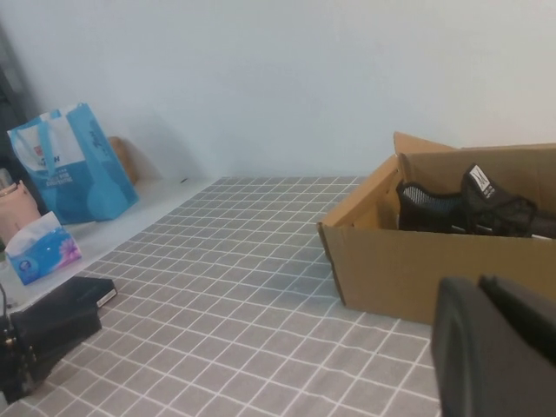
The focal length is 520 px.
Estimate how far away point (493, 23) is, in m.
0.770
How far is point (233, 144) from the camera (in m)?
1.255
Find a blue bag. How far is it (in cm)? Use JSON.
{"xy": [74, 161], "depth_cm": 126.4}
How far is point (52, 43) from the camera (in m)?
1.497
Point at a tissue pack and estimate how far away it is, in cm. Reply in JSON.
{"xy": [40, 252], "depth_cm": 109.1}
